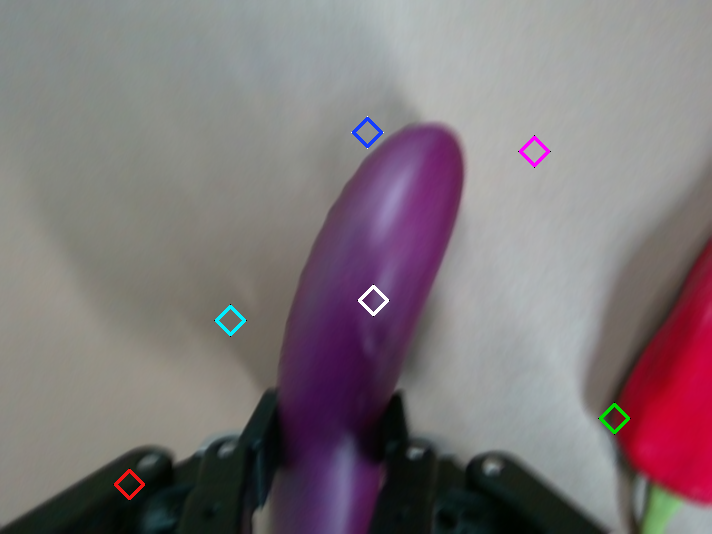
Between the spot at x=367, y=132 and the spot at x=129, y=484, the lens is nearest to the spot at x=129, y=484.
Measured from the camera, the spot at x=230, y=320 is 17.4 cm away.
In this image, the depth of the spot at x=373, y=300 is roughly 12.1 cm.
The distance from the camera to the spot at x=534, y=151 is 15.2 cm.
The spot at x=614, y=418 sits 15.6 cm from the camera.
